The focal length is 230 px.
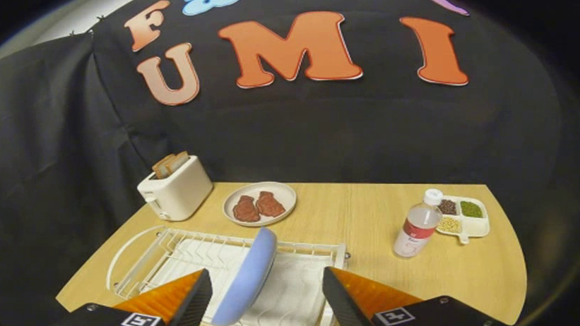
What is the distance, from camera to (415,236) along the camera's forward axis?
33.6 centimetres

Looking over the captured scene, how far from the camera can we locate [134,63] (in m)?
0.653

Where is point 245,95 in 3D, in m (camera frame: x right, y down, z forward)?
(-0.121, -0.226, 0.635)

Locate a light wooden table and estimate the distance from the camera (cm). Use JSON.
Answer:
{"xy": [364, 212], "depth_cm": 52.7}

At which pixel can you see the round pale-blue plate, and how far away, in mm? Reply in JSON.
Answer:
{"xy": [246, 277], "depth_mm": 200}

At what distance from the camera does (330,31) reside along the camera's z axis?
482 mm

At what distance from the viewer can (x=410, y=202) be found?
531 mm

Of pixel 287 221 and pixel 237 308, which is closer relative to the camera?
pixel 237 308

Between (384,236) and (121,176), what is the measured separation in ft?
3.378

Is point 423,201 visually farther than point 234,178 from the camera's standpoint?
No

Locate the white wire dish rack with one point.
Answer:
(165, 254)

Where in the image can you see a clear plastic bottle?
(417,224)

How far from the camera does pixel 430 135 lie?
55.0 cm

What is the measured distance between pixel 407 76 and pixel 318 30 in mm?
249

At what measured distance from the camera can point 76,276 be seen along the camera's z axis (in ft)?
1.234

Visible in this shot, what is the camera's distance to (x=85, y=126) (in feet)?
2.266

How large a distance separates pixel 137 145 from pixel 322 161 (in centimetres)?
78.2

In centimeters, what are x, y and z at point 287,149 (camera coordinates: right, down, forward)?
(-0.5, -4.5, 68.8)

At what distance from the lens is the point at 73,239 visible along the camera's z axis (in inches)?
23.72

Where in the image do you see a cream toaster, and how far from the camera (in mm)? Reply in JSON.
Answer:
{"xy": [174, 188], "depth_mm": 542}

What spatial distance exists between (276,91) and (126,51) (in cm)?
64.9
